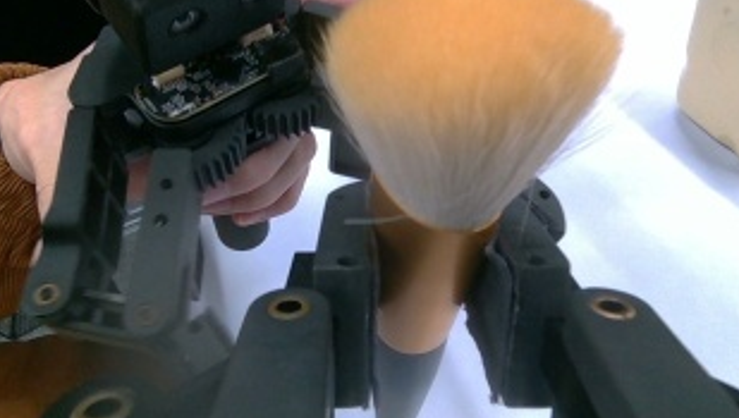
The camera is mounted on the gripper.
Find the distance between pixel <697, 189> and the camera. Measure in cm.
27.4

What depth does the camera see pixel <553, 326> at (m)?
0.075

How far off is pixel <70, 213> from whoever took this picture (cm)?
12.6

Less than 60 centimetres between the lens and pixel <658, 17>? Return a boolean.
true

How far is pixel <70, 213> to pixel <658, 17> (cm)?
40.6

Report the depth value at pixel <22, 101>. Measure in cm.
19.9

